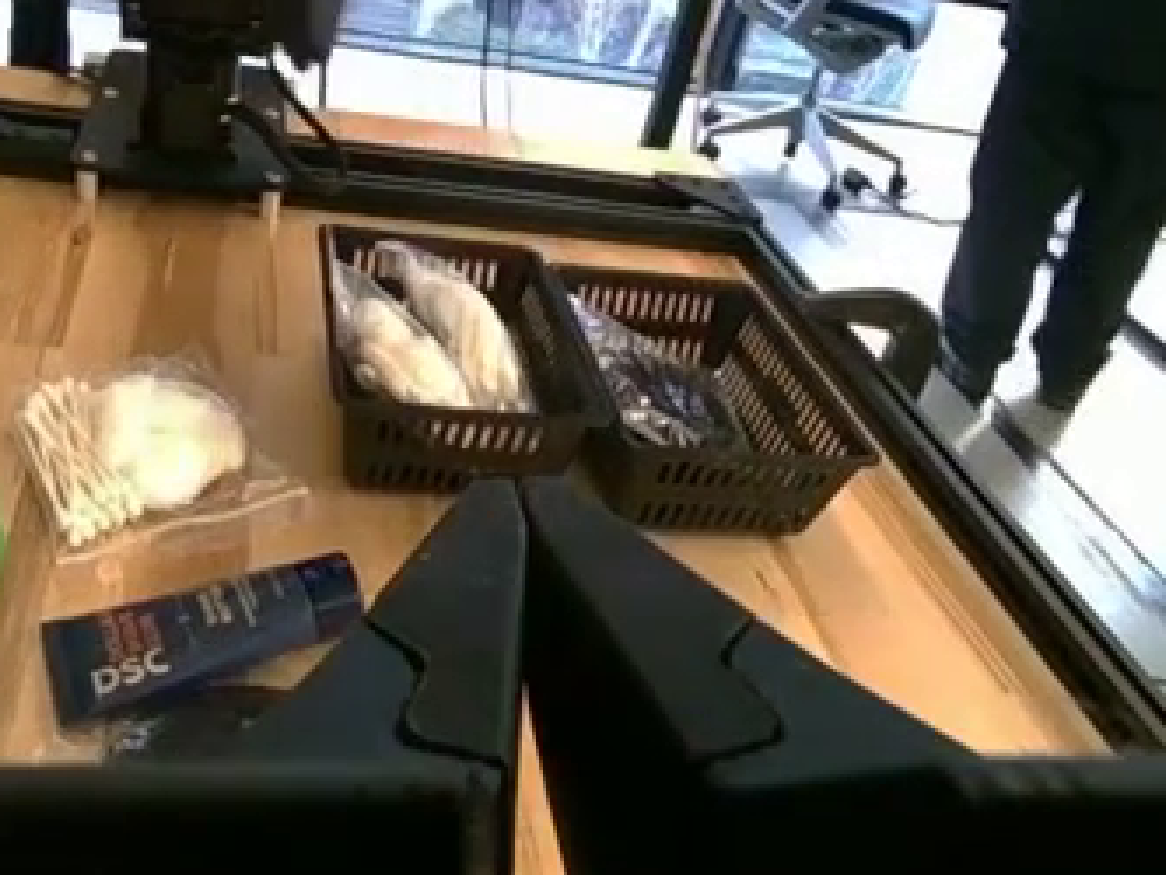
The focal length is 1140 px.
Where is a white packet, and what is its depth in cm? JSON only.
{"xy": [148, 467], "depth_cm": 43.4}
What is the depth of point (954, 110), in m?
3.90
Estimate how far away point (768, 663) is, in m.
0.07
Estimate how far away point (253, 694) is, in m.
0.36
